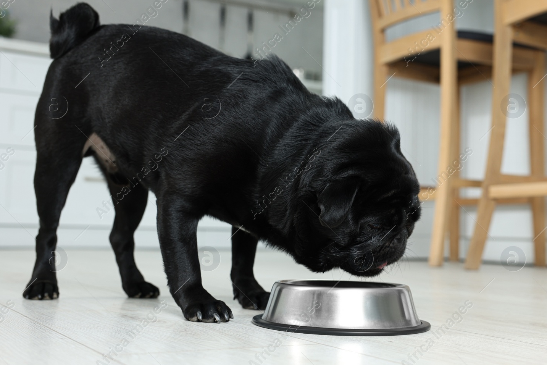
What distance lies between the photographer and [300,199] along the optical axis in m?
1.12

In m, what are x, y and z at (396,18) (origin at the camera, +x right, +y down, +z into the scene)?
(0.60, -0.81, 2.91)

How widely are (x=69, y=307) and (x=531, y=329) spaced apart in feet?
3.12

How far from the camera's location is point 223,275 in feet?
7.64

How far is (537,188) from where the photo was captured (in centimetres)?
232

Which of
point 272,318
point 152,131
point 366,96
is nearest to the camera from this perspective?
point 272,318

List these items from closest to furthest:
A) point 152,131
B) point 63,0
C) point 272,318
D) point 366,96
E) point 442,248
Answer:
point 272,318 → point 152,131 → point 442,248 → point 366,96 → point 63,0

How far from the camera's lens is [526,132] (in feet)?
10.2

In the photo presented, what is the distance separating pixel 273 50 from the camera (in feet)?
17.2

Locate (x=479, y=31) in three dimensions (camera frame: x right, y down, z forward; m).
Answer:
(1.21, -0.89, 3.47)

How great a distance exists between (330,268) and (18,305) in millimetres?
681

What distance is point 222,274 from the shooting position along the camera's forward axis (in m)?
2.37

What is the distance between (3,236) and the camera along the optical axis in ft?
11.7

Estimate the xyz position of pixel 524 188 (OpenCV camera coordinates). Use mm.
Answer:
(1013, 24, 2374)

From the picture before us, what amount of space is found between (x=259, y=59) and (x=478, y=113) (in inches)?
92.8

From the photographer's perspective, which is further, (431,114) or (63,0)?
(63,0)

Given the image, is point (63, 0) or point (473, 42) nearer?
point (473, 42)

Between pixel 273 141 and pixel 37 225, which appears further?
pixel 37 225

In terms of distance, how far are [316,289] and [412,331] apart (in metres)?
0.18

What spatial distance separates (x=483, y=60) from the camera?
9.60 feet

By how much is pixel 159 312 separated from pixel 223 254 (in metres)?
2.57

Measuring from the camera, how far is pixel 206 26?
4996mm

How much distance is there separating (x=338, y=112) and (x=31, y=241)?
2.95 m
